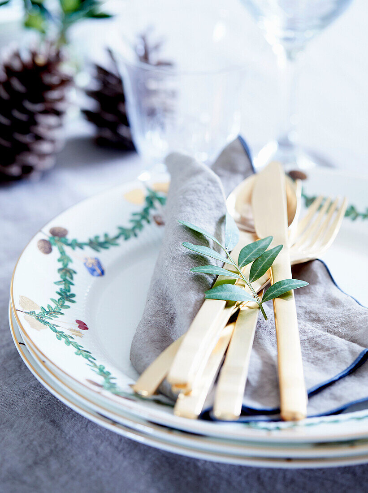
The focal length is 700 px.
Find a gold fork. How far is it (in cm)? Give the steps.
Pixel: (245, 324)
Edges: (214, 412), (338, 197)
Span in the image = √((338 − 214)² + (412 − 197)²) = 248 px
Physical span ≈ 13.3 cm
Distance from the camera = focal length × physical span ÷ span in the image = 700 × 13.3 ÷ 248 = 37.5 cm
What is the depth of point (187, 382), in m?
0.330
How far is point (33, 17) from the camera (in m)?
0.685
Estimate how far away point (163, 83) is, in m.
0.565
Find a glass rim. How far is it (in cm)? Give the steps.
Pixel: (172, 70)
Edges: (114, 55), (244, 70)
Span in the image = √((244 − 114)² + (70 − 55)²) = 131 px
Physical span ≈ 10.3 cm
Distance from the camera = focal length × physical span ÷ span in the image = 700 × 10.3 ÷ 131 = 55.0 cm
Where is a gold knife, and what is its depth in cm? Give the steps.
Pixel: (283, 304)
Edges: (267, 166), (297, 419)
Span in the image = √((297 − 267)² + (419 − 166)²) = 255 px
Physical span ≈ 14.1 cm
Distance from the camera = focal length × physical span ÷ span in the image = 700 × 14.1 ÷ 255 = 38.7 cm
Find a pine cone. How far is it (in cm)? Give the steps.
Pixel: (115, 97)
Edges: (98, 144), (148, 29)
Span in the image = √((148 − 98)² + (144 − 29)²) = 125 px
Physical span ≈ 11.7 cm
Distance from the camera = focal length × physical span ÷ span in the image = 700 × 11.7 ÷ 125 = 65.5 cm
